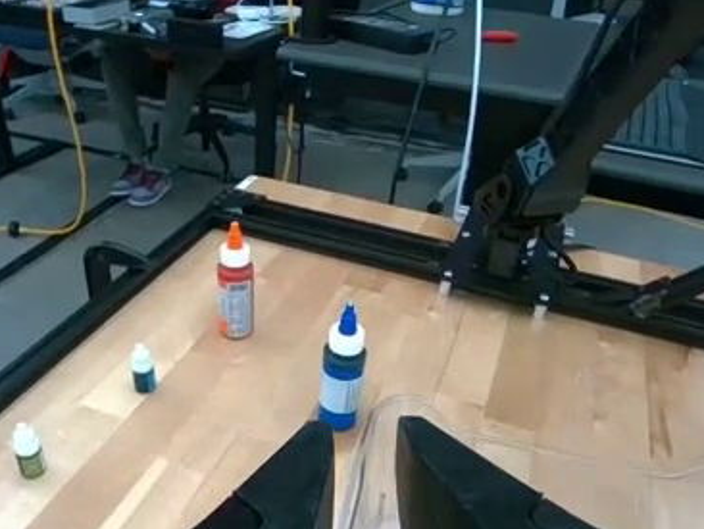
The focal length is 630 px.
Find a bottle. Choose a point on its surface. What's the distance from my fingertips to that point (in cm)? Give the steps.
Where the fingertips would meet: at (352, 453), depth ≈ 11.0 cm
Bottle: at (235, 270), depth ≈ 60.3 cm
Forward = object depth − fingertip depth = 60.3 − 11.0 = 49.3 cm
Right of the fingertips ≈ -6.7 cm
Down from the fingertips ≈ -9.1 cm
Total distance = √(forward² + right² + down²) = √(49.3² + (-6.7)² + (-9.1)²) = 50.6 cm
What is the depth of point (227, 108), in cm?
309.0
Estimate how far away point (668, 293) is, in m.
0.715
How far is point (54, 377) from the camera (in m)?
0.583
